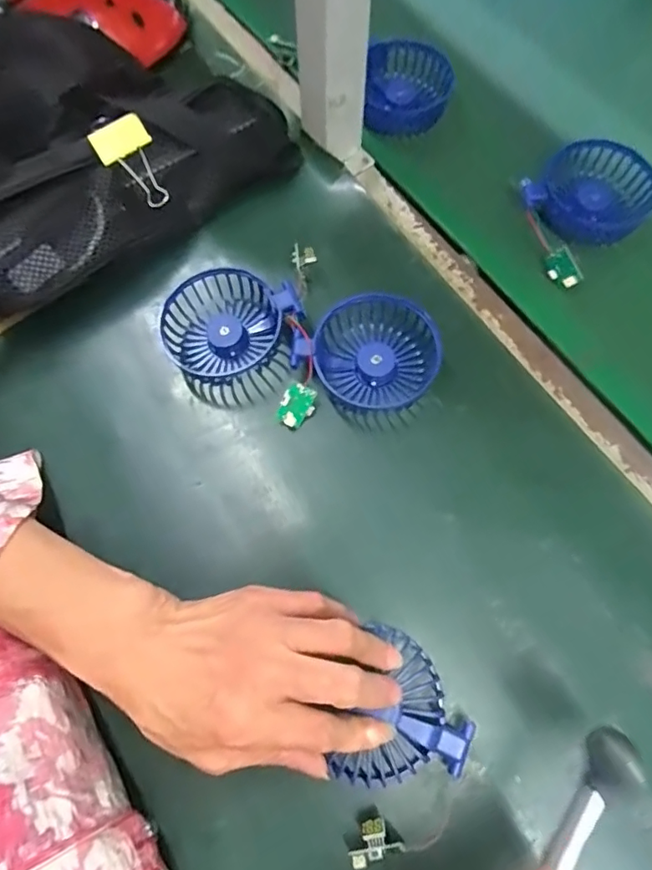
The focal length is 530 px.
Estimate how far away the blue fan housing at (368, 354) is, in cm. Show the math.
Opposite edges: (311, 353), (442, 354)
True span ≈ 9.6 cm
Span in the image = √((442 - 311)² + (354 - 353)²) = 131 px
Distance from the camera = focal length × true span / span in the image = 530 × 9.6 / 131 = 38.8 cm
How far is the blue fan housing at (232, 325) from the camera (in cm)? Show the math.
Opposite edges: (160, 315), (303, 315)
True span ≈ 10.8 cm
Span in the image = 303 - 160 = 143 px
Distance from the camera = focal length × true span / span in the image = 530 × 10.8 / 143 = 40.0 cm
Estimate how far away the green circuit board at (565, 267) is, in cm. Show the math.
Opposite edges: (552, 250), (571, 288)
True span ≈ 3.3 cm
Span in the image = √((571 - 552)² + (288 - 250)²) = 42 px
Distance from the camera = focal length × true span / span in the image = 530 × 3.3 / 42 = 41.6 cm
